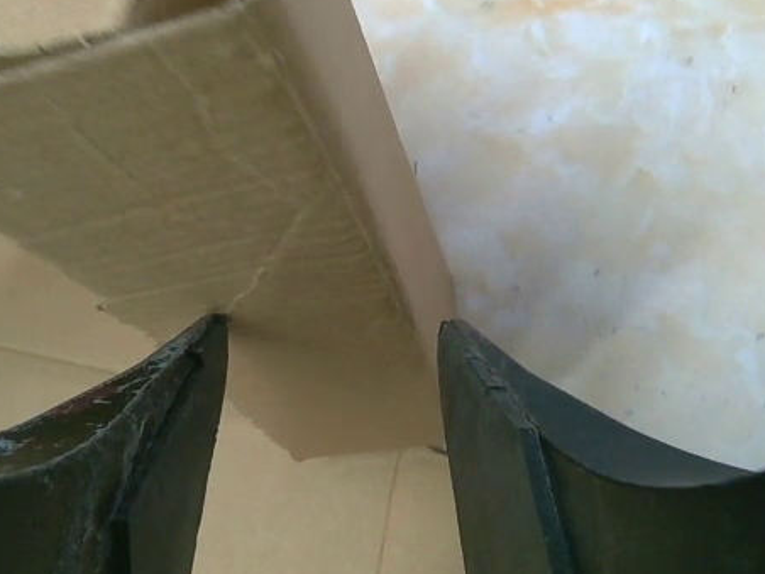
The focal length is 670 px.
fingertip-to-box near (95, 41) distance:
7.9 centimetres
